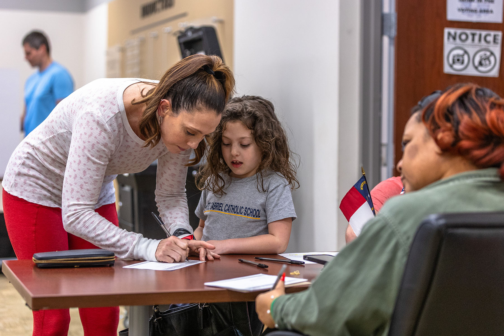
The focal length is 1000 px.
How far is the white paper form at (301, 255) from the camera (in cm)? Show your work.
Edges: (279, 255), (337, 253)
Physical span parallel to the image plane ≈ 16.8 cm
Apparent span = √((337 − 279)² + (255 − 253)²) = 58 px
Depth = focal length × physical span ÷ apparent span = 1000 × 16.8 ÷ 58 = 289.7 cm
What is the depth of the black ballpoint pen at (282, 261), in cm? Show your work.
Edges: (254, 257), (304, 263)
Physical span parallel to the image plane ≈ 13.9 cm
Apparent span = √((304 − 254)² + (263 − 257)²) = 50 px
Depth = focal length × physical span ÷ apparent span = 1000 × 13.9 ÷ 50 = 278.0 cm
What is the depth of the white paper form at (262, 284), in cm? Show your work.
Edges: (204, 284), (306, 280)
Physical span parallel to the image plane ≈ 25.0 cm
Apparent span = √((306 − 204)² + (284 − 280)²) = 102 px
Depth = focal length × physical span ÷ apparent span = 1000 × 25.0 ÷ 102 = 245.1 cm
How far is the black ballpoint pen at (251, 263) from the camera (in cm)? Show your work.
Edges: (238, 260), (268, 267)
Physical span parallel to the image plane ≈ 8.1 cm
Apparent span = √((268 − 238)² + (267 − 260)²) = 31 px
Depth = focal length × physical span ÷ apparent span = 1000 × 8.1 ÷ 31 = 261.3 cm
